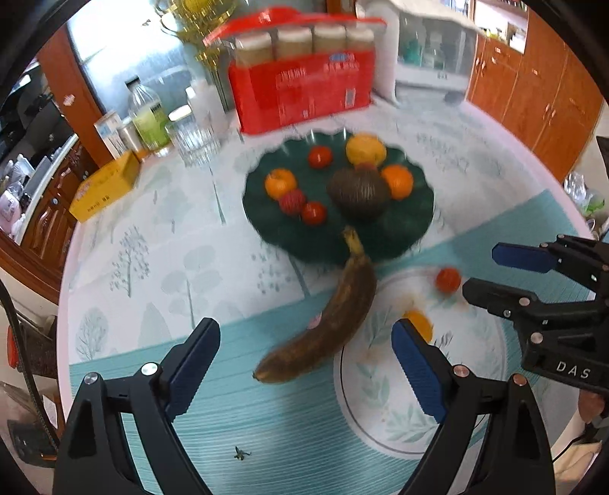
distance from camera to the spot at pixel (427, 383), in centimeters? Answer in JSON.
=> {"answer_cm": 7.0}
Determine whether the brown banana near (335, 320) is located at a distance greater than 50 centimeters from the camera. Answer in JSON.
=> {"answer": false}
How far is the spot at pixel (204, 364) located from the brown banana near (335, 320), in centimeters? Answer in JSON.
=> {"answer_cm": 12.0}
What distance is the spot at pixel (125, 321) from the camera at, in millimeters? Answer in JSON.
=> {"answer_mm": 233}
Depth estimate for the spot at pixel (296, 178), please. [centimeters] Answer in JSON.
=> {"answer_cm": 31.1}
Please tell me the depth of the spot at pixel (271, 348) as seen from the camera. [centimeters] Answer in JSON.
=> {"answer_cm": 21.2}
